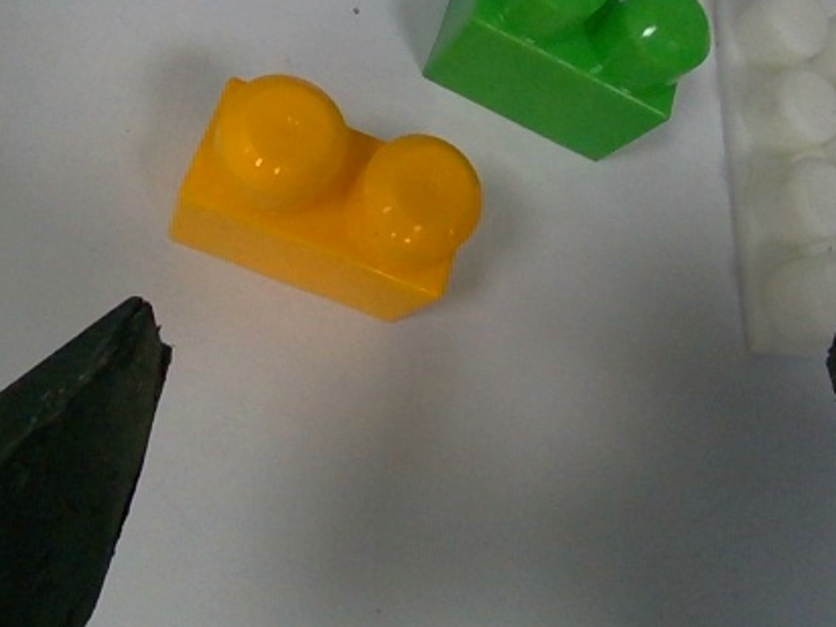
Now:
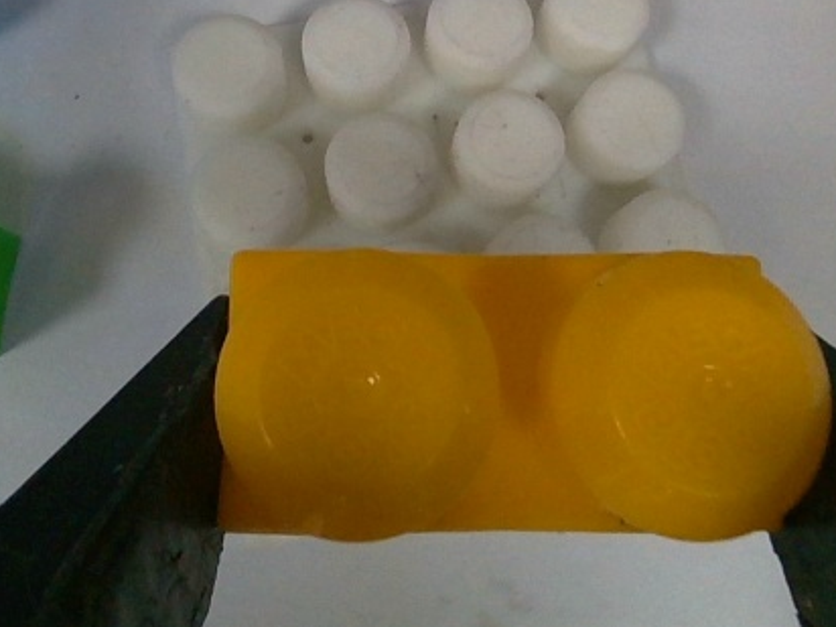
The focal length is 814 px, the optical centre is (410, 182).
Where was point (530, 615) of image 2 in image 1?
out of view
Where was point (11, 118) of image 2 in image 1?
hidden
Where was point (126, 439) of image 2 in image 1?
on the gripper
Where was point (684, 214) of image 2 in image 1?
out of view
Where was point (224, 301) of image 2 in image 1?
on the gripper
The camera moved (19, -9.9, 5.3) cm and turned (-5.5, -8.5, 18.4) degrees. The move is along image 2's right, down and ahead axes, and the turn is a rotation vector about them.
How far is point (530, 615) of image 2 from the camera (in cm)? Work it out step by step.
Match in image 1: out of view, so can't triangulate
Estimated depth ≈ 18.8 cm
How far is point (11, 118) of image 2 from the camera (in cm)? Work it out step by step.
Match in image 1: hidden, so can't triangulate
Estimated depth ≈ 21.1 cm
